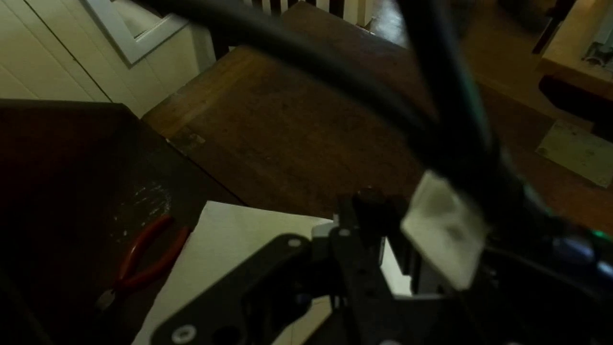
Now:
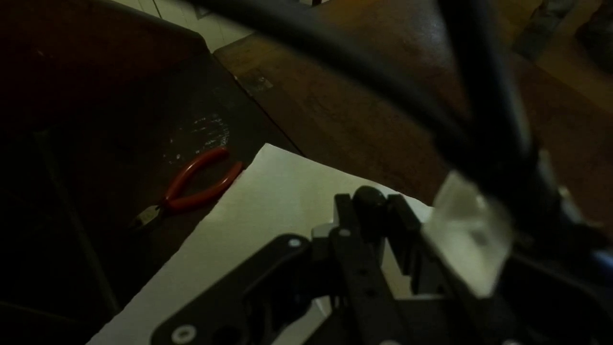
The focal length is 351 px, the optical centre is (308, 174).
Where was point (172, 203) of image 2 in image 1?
[127, 283]
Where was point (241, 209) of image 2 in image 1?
[195, 273]
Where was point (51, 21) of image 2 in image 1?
out of view
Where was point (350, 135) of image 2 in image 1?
[286, 174]
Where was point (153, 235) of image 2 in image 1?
[114, 319]
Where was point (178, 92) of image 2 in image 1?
[114, 166]
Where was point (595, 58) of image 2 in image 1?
[518, 20]
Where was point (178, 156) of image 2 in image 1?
[125, 232]
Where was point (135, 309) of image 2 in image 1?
out of view
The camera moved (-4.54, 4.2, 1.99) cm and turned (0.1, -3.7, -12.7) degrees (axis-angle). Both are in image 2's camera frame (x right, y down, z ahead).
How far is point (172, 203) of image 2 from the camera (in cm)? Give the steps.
Same point in image 1: (127, 283)
Lens distortion: small
With the camera's turn undone = (127, 283) rotated by (-0.1, 3.7, 12.7) degrees = (136, 241)
Shift in y = 241 - 203 = 38 px
Pixels from centre = 241 - 174 = 67 px
Depth = (focal length * move down - pixels from centre * move ahead) / shift = (351 * 4.2 - 67 * 1.99) / 38 = (1474.2 - 133.33) / 38 = 1340.87 / 38 = 35.3 cm
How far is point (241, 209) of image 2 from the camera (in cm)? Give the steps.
Same point in image 1: (195, 273)
Lens distortion: small
With the camera's turn undone = (195, 273) rotated by (-0.1, 3.7, 12.7) degrees = (201, 247)
Shift in x = 201 - 241 = -40 px
Pixels from centre = 201 - 308 = -107 px
Depth = (focal length * move right - pixels from centre * move ahead) / shift = (351 * (-4.54) - (-107) * 1.99) / (-40) = (-1593.54 - (-212.93)) / (-40) = -1380.61 / (-40) = 34.5 cm
